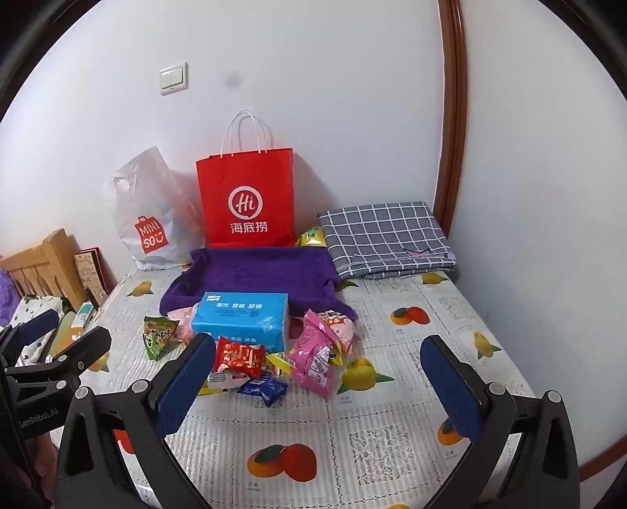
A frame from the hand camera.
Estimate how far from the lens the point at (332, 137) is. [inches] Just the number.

22.7

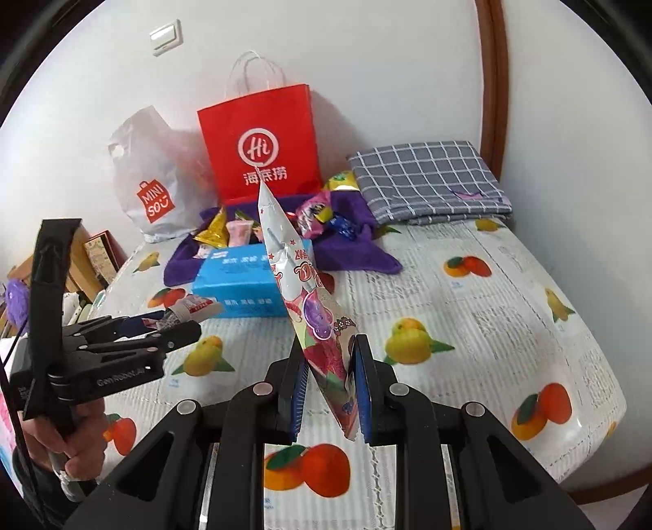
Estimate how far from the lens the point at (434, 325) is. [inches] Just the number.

10.8

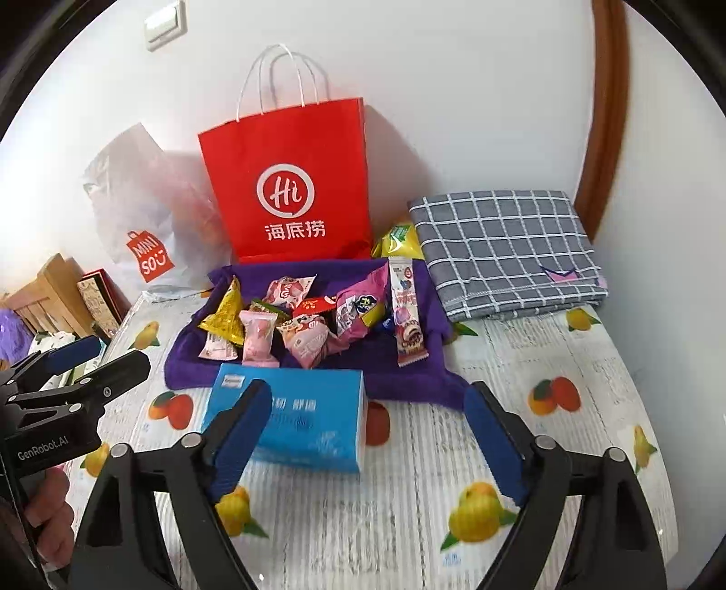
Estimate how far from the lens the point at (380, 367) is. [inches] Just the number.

12.7

